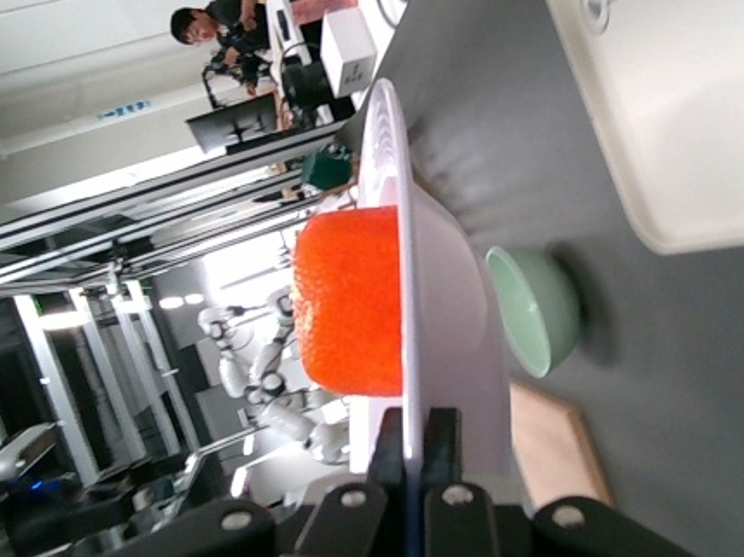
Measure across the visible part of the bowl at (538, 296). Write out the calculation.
Real span ≈ 11.3 cm
Edges: (524, 247), (555, 365)
Apparent span = √((555 - 524)² + (365 - 247)²) = 122 px
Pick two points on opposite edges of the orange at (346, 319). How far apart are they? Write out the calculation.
Real span ≈ 5.7 cm
Edges: (346, 210), (346, 393)
Apparent span = 393 - 210 = 183 px
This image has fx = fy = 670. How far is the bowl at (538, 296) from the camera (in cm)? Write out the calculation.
Depth = focal length · real span / apparent span = 670 · 11.3 / 122 = 62.1 cm
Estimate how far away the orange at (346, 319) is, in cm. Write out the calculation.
Depth = focal length · real span / apparent span = 670 · 5.7 / 183 = 20.9 cm
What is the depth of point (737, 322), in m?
0.419
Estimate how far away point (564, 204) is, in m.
0.599
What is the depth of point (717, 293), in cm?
42.8
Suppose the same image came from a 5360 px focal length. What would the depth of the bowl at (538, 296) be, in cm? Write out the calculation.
Depth = focal length · real span / apparent span = 5360 · 11.3 / 122 = 496.5 cm
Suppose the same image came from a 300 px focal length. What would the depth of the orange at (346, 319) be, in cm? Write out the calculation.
Depth = focal length · real span / apparent span = 300 · 5.7 / 183 = 9.3 cm
